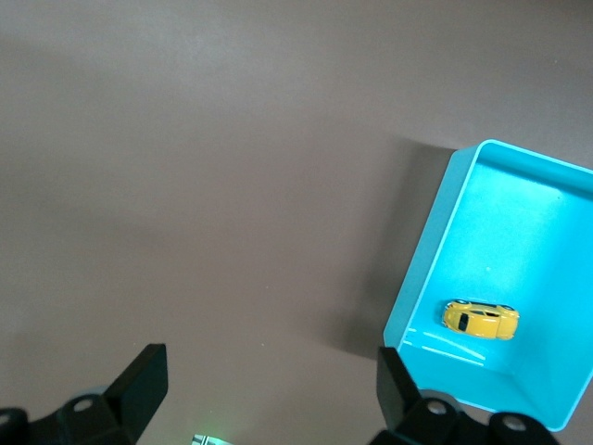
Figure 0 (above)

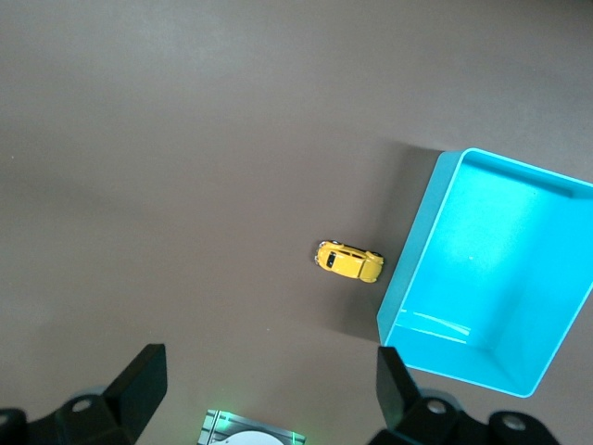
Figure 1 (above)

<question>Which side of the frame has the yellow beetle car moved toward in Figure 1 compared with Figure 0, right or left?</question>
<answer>left</answer>
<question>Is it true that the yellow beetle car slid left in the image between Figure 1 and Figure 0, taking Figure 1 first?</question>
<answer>no</answer>
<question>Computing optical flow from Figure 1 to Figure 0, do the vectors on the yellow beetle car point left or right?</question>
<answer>right</answer>
